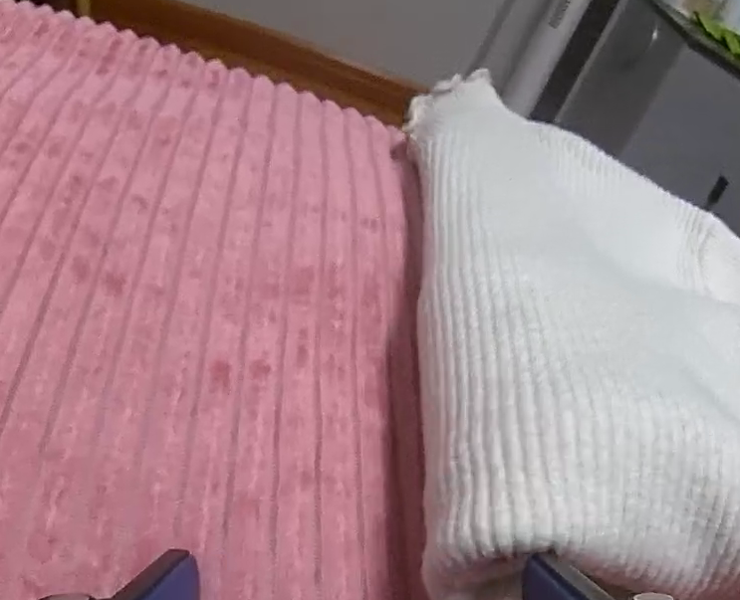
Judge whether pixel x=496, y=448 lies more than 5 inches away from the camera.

Yes.

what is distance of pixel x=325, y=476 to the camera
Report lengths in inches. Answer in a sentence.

It's about 7.7 inches away.

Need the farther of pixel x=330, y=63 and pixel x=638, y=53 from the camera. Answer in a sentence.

Pixel x=330, y=63 is farther.

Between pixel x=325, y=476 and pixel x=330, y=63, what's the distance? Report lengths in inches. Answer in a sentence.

I get 61.6 inches.

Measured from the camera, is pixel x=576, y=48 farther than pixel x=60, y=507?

Yes.

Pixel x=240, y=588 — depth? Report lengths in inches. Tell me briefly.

6.4 inches from the camera.

